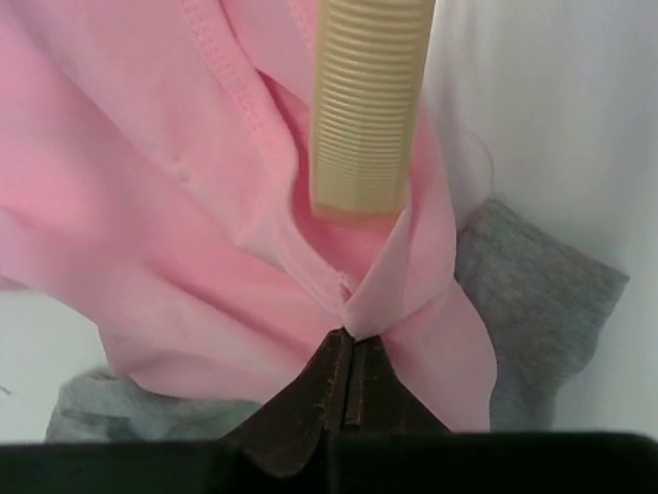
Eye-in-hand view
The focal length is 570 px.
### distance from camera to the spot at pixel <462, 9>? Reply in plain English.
In camera coordinates, the spot at pixel <462, 9> has a depth of 21.0 cm.

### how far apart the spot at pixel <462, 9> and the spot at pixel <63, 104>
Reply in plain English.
Between the spot at pixel <462, 9> and the spot at pixel <63, 104>, the distance is 17.3 cm.

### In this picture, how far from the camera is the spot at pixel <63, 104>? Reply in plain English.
The distance between the lens and the spot at pixel <63, 104> is 26.2 cm.

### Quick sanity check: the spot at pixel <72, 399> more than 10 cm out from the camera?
Yep.

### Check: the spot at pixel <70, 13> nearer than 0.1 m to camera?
Nope.

